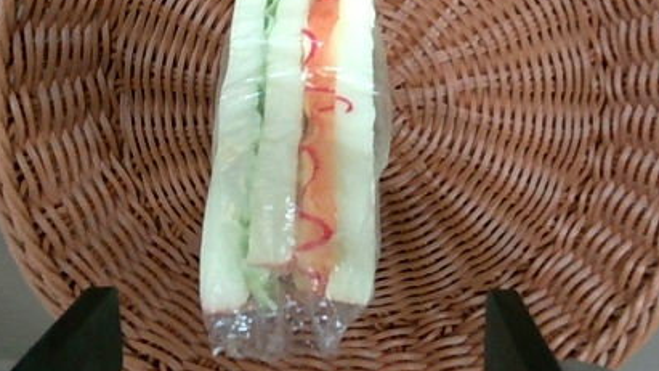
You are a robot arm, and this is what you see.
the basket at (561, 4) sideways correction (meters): 0.10 to the right
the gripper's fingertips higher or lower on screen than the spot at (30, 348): higher
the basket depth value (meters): 0.26
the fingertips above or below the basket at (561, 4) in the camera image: below
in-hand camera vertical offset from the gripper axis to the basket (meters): 0.08 up
